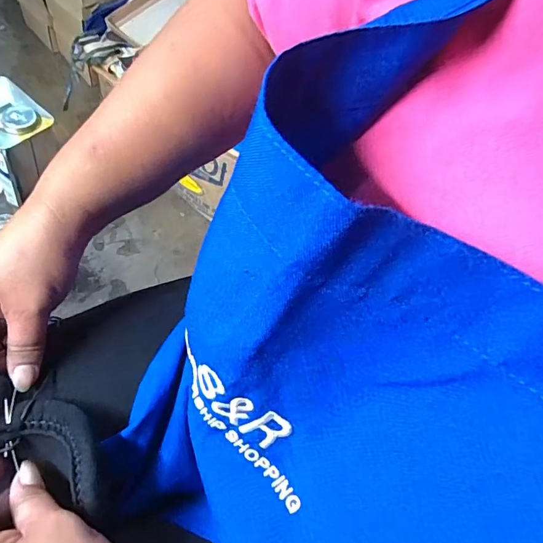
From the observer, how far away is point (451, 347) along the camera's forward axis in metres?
0.144

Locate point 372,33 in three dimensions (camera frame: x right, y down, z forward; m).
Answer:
(0.025, -0.066, 0.140)

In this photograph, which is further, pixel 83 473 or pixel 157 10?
pixel 157 10

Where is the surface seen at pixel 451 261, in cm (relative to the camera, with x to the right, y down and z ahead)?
(4.3, -0.2, 13.3)

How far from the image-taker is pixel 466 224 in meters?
0.151

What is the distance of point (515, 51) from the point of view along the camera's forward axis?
157mm

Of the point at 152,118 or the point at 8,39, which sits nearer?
the point at 152,118

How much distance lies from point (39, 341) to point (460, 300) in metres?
0.237

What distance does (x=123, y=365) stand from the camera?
0.297 meters

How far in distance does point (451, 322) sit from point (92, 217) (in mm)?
214

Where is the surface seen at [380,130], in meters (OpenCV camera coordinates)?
(0.032, -0.047, 0.167)

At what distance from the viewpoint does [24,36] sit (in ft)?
3.679

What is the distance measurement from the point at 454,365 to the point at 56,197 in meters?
0.225

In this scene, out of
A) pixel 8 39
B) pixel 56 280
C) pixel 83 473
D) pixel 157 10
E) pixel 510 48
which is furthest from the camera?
pixel 8 39

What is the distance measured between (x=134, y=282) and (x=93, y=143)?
591 millimetres

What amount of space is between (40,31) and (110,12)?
0.306 metres

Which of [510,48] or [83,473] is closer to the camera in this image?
[510,48]

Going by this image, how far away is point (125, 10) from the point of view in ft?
3.025

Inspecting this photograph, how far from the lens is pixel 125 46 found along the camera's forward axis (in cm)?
91.6

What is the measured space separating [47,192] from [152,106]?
8.3 centimetres

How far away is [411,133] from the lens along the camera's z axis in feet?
0.534

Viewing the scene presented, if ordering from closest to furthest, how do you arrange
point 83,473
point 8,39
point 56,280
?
point 83,473
point 56,280
point 8,39

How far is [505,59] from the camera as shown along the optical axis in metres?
0.158
